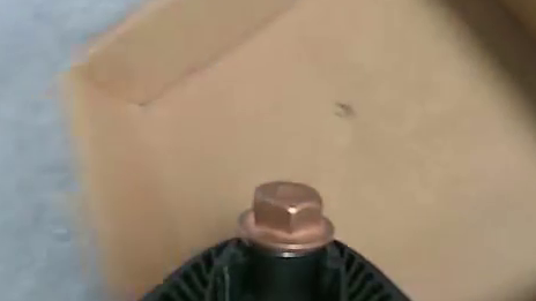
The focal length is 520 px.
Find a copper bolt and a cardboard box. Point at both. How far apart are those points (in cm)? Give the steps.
Copper bolt: at (285, 220), depth ≈ 11.6 cm
Cardboard box: at (399, 50), depth ≈ 19.8 cm
Gap in the image plane ≈ 6.8 cm
Depth gap = 19.8 - 11.6 = 8.2 cm
Total distance = √(gap in the image plane² + depth gap²) = √(6.8² + 8.2²) = 10.7 cm
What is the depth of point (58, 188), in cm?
24.4
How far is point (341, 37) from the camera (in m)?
0.210
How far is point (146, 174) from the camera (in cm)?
20.7
